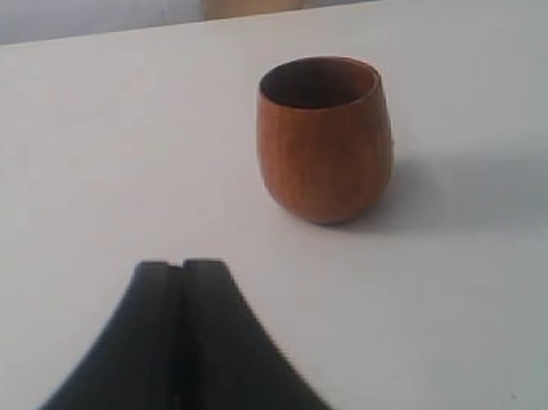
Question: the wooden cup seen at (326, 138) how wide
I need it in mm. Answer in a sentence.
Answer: It measures about 71 millimeters.

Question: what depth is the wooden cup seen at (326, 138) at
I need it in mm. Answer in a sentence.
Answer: The depth is 401 millimeters.

